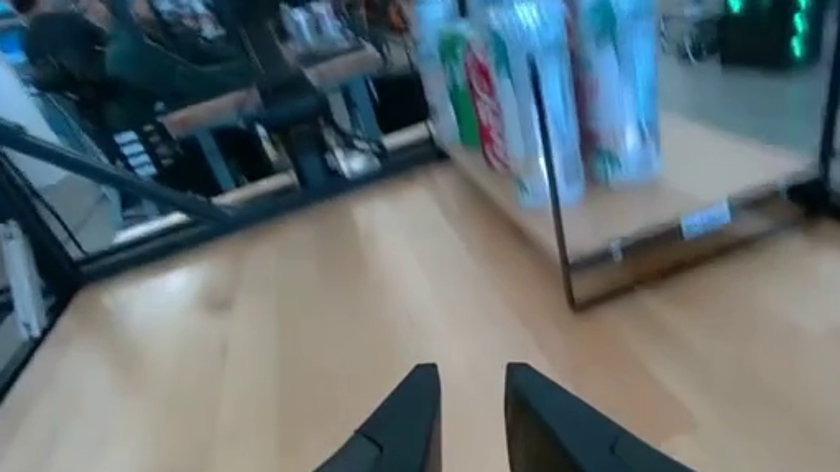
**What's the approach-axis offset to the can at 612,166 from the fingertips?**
About 337 millimetres.

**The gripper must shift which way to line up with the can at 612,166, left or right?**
Right.

